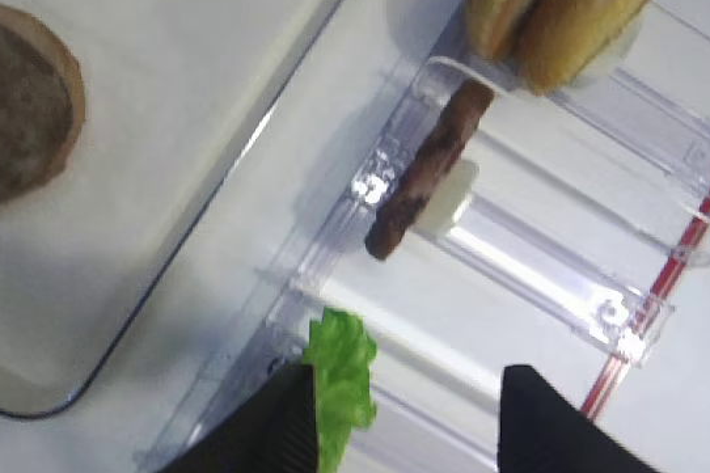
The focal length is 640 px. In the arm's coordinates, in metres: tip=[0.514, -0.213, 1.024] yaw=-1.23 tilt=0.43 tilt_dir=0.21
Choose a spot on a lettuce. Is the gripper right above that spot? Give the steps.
Lettuce: at (339, 351)
Spot straight below the gripper: (384, 333)
Offset right in the picture ~ -0.020 m
Offset up in the picture ~ -0.003 m
Picture right, in the arm's axes = (cos(yaw), sin(yaw)) = (cos(-1.23), sin(-1.23)) = (0.334, -0.942)
Picture up, in the arm's axes = (-sin(yaw), cos(yaw)) = (0.942, 0.334)
Move = offset right * picture right + offset up * picture up = -0.020 * (0.334, -0.942) + (-0.003) * (0.942, 0.334) = (-0.010, 0.018) m
New position = tip + move = (0.514, -0.213) + (-0.010, 0.018) = (0.504, -0.195) m
Distance to move = sqrt((-0.010)**2 + 0.018**2) = 0.021 m
Lined up (within 0.02 m)? 0.021 >= 0.02, so no
